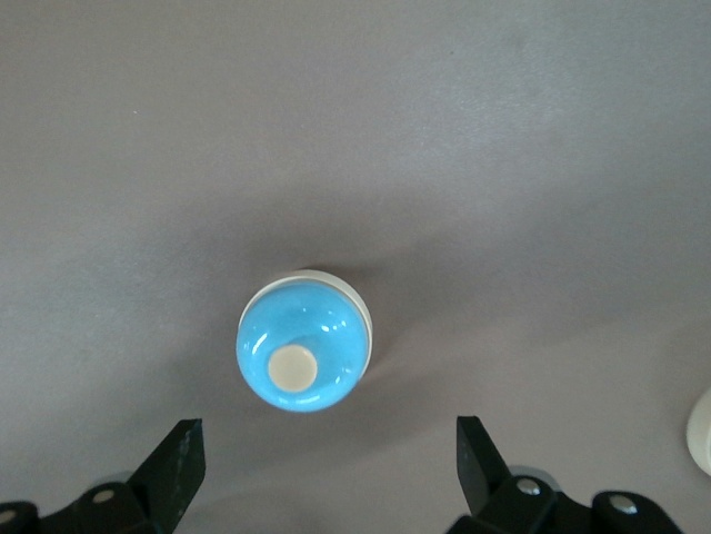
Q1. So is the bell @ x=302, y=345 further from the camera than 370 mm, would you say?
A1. nope

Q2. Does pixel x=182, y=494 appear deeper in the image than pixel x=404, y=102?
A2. nope

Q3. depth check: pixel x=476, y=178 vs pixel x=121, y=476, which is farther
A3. pixel x=121, y=476

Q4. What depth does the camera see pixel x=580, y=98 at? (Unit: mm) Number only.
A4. 187

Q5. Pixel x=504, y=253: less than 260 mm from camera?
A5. yep

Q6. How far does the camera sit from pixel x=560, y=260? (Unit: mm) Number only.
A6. 201

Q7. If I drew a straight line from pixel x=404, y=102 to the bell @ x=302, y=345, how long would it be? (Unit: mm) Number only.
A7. 114

